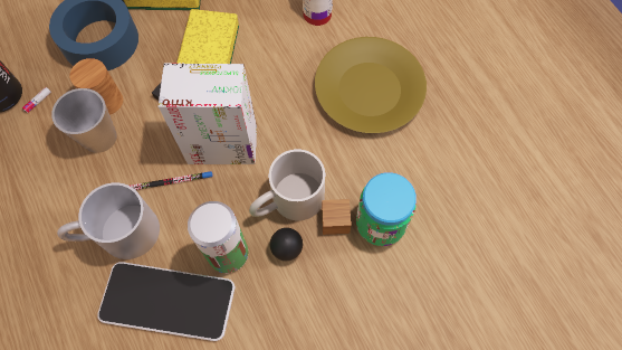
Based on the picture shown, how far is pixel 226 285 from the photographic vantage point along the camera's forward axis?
73.8cm

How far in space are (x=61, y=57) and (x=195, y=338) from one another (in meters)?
0.471

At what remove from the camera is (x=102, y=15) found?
2.930 feet

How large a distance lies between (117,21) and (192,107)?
10.91 inches

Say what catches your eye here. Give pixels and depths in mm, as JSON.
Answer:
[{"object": "ball", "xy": [286, 244], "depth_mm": 722}, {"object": "mug", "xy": [114, 220], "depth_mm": 777}]

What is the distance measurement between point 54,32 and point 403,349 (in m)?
0.652

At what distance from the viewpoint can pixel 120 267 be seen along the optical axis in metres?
0.748

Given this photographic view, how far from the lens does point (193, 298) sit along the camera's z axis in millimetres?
733

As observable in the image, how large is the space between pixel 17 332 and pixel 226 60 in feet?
1.460

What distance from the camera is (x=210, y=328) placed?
28.27 inches

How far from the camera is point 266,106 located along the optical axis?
84.6cm

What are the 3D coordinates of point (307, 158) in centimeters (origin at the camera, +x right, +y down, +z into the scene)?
(-0.4, -2.2, 74.6)

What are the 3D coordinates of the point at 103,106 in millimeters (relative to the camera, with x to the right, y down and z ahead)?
(-269, -88, 758)

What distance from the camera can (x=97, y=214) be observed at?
748mm

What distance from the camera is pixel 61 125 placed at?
0.765 metres
